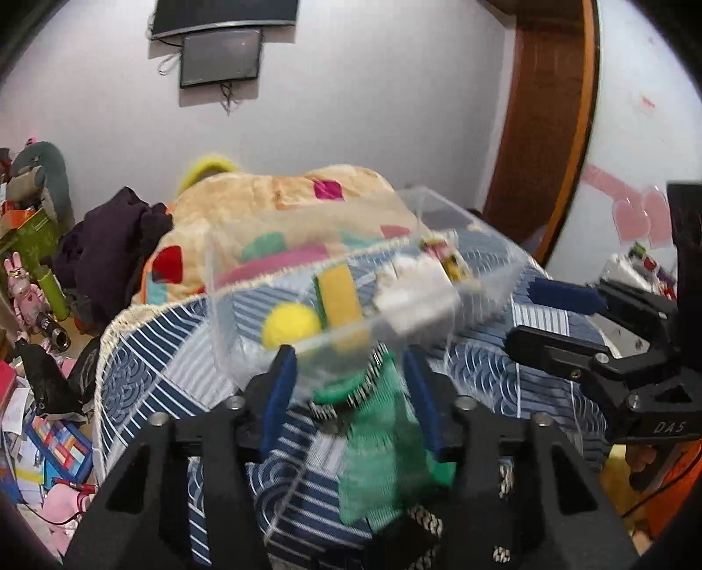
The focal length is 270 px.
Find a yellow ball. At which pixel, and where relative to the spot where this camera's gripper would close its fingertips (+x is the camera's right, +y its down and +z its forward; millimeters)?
[290,325], offset (-44, -5, 59)

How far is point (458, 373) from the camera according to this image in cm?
20.4

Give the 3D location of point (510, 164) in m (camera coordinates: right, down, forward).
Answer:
(1.318, -0.991, 1.795)

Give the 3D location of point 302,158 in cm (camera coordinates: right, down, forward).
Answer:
(-27.7, -71.5, 140.8)

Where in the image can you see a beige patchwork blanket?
(281, 206)

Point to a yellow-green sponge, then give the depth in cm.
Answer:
[338, 294], 20.2 cm

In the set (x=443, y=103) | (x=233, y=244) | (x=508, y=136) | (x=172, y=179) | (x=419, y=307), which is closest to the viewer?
(x=419, y=307)

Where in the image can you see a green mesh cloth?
(382,447)

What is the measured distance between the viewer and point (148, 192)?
108.4cm

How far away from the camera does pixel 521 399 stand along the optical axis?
0.181 metres

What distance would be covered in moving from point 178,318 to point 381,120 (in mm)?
1634

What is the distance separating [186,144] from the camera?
1056mm

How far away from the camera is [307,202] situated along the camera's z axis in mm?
654

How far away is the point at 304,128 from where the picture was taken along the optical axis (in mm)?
1298

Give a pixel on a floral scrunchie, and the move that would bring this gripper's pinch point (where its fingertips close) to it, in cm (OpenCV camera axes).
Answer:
[452, 263], offset (8.4, -5.1, 8.1)

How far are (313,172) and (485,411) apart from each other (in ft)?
2.677

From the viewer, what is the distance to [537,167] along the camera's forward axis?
5.139ft

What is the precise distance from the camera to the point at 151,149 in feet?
3.167

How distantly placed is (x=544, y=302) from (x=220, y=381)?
9.90 inches

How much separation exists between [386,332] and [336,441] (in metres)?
0.085

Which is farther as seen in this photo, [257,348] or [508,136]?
[508,136]

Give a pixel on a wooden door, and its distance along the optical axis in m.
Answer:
(544,132), 1.394 m

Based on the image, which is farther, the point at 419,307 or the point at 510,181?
the point at 510,181
